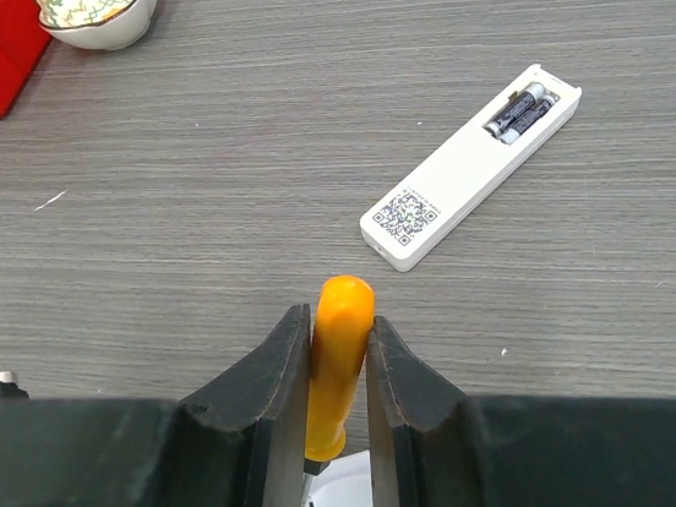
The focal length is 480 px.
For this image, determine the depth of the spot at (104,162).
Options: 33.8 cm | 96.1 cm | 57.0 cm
33.8 cm

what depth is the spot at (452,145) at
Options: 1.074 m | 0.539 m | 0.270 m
0.270 m

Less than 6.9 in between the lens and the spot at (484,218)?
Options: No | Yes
No

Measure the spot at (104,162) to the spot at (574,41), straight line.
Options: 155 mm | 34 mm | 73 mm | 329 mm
329 mm

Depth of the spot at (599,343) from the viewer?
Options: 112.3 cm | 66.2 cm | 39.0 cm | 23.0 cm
23.0 cm

